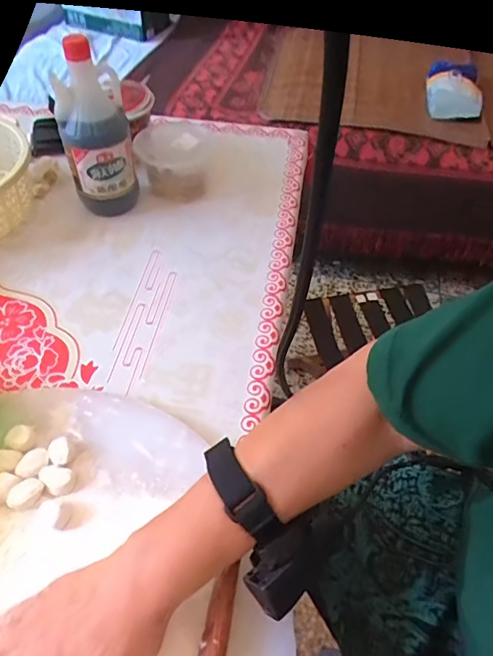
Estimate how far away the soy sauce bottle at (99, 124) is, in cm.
64.6
